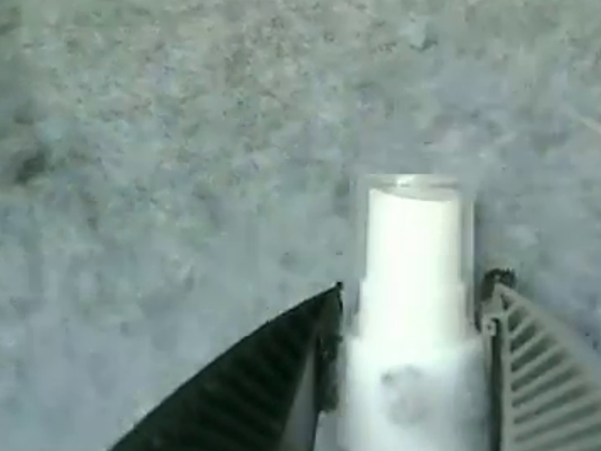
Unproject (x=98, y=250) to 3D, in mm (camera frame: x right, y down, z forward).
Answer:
(-39, 5, 152)

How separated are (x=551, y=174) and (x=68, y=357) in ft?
0.331

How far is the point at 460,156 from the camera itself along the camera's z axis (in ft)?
0.423

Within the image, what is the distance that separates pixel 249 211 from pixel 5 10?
0.189 ft

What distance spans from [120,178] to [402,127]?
54mm

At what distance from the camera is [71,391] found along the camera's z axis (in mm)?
161

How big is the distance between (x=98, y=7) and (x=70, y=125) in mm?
23

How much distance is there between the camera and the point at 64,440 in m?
0.165

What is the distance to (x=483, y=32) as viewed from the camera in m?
0.123

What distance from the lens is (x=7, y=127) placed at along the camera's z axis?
0.493ft

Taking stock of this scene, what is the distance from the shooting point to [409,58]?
0.418 feet

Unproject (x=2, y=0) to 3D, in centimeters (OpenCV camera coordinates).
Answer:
(-5.4, -4.1, 14.4)

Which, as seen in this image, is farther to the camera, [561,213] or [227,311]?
[227,311]

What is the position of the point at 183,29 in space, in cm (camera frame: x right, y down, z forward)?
(-2.1, -3.5, 13.7)

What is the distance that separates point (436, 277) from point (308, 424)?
0.095ft

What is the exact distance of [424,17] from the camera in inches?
4.93

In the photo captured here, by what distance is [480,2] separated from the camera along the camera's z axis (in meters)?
0.122

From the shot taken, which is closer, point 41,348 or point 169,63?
point 169,63

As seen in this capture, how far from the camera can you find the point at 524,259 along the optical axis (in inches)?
5.13

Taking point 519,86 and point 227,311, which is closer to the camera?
point 519,86

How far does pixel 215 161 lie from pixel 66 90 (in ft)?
0.101
